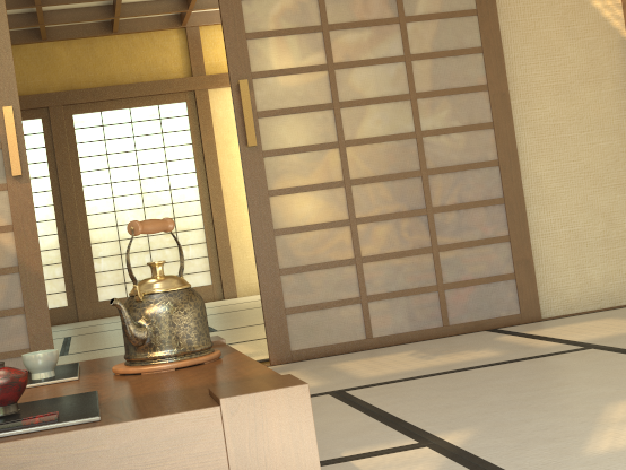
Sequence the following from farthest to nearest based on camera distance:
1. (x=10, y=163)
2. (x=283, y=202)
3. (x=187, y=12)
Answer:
1. (x=187, y=12)
2. (x=283, y=202)
3. (x=10, y=163)

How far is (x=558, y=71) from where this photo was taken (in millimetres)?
4985

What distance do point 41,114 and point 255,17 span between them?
20.1 ft

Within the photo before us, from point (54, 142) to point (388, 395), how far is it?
7.57 meters

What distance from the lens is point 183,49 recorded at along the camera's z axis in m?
10.5

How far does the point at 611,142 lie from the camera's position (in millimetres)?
5038

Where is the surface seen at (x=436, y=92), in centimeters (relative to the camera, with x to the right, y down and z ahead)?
(58, -67, 473)

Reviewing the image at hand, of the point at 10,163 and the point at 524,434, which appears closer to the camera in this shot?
the point at 524,434

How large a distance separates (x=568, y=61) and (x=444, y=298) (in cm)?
135

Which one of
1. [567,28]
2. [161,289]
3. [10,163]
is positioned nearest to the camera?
[161,289]

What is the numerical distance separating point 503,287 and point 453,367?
1.17m

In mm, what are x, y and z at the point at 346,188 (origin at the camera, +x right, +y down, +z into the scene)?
(152, -216, 4617)

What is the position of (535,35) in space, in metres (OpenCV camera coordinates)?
(1.08, -0.98, 4.96)

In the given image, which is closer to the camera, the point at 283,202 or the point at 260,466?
the point at 260,466

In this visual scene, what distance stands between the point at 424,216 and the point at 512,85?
82 centimetres

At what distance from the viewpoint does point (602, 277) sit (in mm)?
5004

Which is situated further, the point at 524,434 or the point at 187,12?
the point at 187,12

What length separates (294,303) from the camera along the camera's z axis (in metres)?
4.55

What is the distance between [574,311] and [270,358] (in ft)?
5.08

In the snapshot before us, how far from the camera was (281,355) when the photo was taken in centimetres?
452

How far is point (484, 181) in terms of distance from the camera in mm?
4774

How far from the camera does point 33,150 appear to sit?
1014cm

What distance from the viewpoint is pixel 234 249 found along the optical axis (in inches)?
416
